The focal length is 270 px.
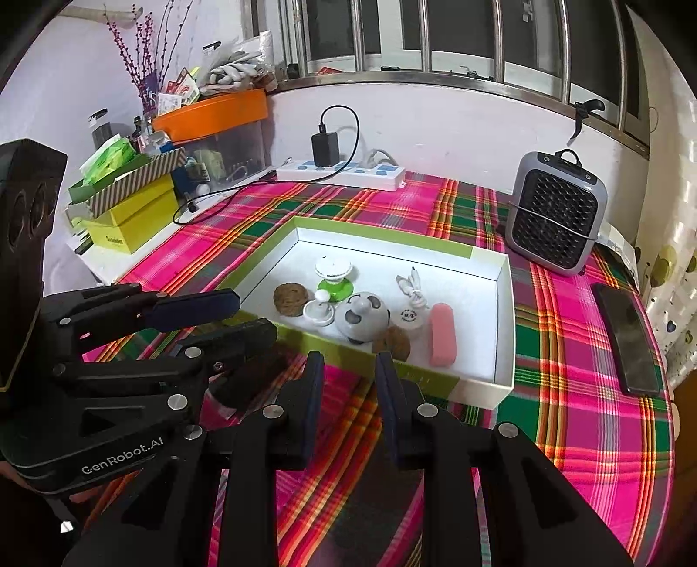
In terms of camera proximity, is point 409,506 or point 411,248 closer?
point 409,506

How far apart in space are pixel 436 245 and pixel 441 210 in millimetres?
158

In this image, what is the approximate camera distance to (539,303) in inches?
8.98

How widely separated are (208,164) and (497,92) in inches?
23.77

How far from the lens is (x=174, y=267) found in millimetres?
316

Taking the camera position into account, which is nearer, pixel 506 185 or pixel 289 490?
pixel 289 490

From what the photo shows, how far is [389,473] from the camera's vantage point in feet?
0.453

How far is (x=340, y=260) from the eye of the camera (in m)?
0.243

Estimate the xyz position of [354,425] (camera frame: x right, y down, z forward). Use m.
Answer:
(0.005, 0.089, 0.164)

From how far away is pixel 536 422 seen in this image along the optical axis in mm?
144

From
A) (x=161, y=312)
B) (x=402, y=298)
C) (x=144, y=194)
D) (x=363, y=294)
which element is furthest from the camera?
(x=144, y=194)

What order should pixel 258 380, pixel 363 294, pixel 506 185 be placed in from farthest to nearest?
pixel 506 185 → pixel 363 294 → pixel 258 380

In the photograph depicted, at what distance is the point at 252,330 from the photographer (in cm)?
12.2

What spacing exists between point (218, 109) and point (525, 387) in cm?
62.7

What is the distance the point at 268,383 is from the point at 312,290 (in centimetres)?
10.4

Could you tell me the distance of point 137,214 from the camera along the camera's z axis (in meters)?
0.357

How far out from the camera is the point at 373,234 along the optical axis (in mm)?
279

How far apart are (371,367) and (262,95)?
607mm

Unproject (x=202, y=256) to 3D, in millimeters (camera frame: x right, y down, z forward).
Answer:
(-197, -49, 329)

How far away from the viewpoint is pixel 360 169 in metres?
0.458

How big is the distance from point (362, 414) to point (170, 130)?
0.664m

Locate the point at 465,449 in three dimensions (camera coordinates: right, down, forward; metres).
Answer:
(0.033, 0.043, 0.060)
